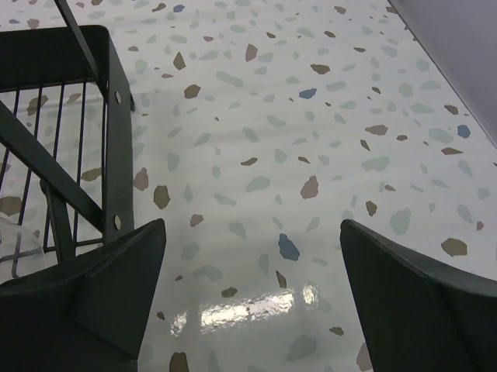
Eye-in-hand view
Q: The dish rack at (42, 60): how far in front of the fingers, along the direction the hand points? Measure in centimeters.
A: approximately 15.0 cm
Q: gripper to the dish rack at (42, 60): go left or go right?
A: left
